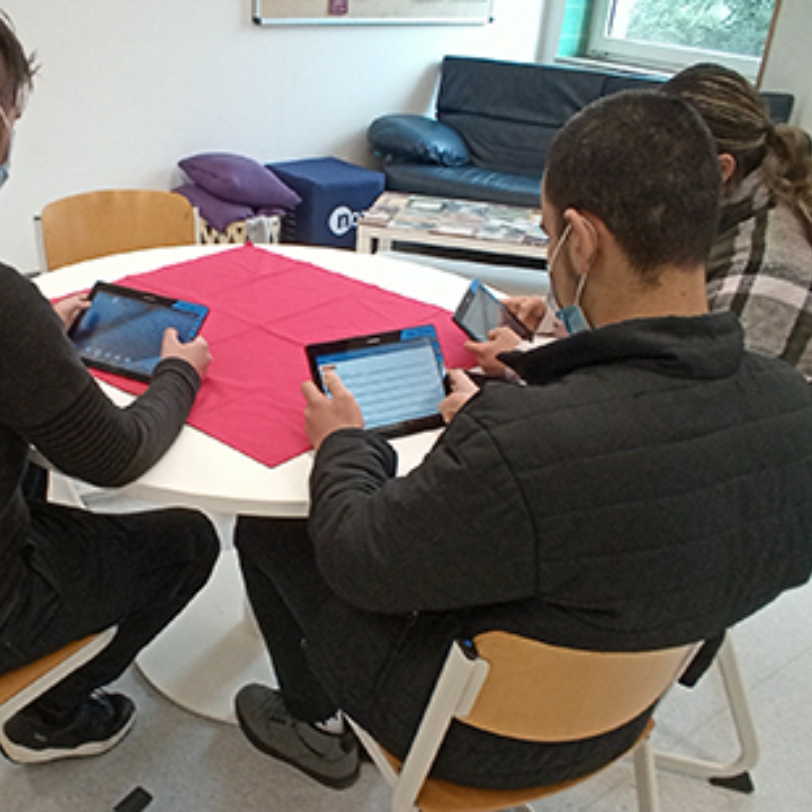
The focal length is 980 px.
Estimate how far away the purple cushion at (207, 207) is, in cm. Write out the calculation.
Endpoints: (171, 191), (244, 221)
Real size ≈ 31.1 cm
Apparent size = √((244 - 171)² + (221 - 191)²) = 79 px
Distance from the camera = focal length × real size / apparent size = 980 × 31.1 / 79 = 385.8 cm
